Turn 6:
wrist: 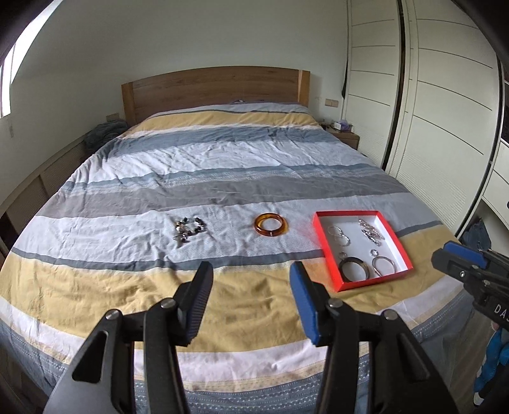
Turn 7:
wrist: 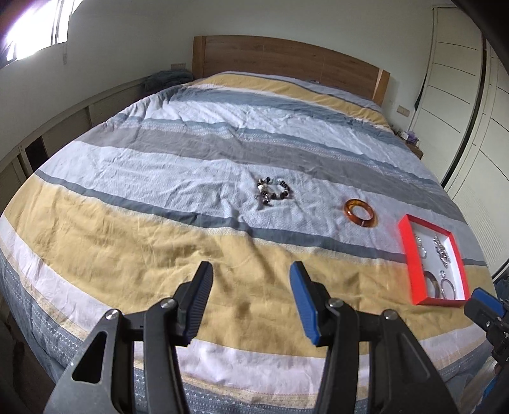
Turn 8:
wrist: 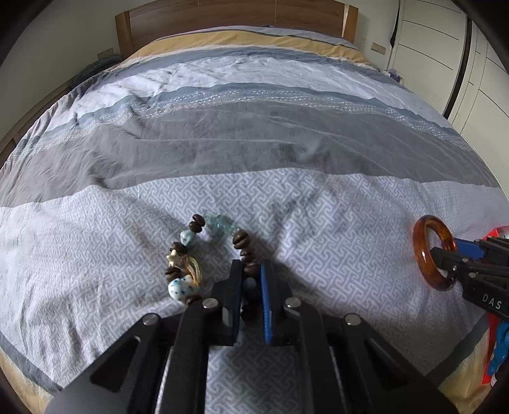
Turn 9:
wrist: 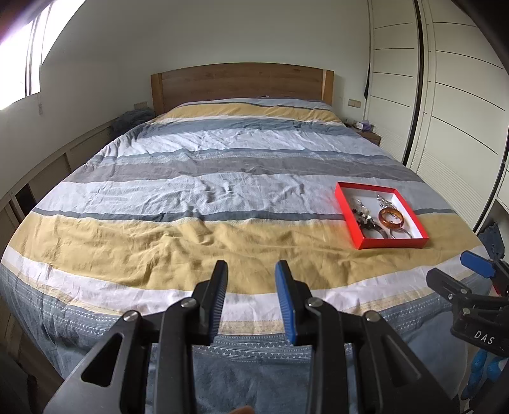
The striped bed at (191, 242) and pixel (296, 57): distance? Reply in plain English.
~203.8 centimetres
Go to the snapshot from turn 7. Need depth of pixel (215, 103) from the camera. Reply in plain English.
Depth: 84.5 centimetres.
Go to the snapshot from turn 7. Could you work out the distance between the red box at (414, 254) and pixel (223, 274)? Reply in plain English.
About 35.1 centimetres.
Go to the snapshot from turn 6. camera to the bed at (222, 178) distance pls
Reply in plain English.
Around 66.8 centimetres.
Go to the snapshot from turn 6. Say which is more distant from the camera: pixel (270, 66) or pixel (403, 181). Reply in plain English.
Pixel (270, 66) is the farther one.
